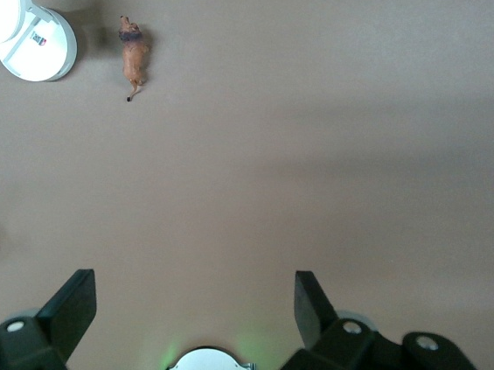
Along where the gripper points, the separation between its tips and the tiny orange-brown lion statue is 36.8 centimetres.
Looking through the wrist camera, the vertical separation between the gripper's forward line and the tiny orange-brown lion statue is 20.6 centimetres up.
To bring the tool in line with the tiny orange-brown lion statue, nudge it left.
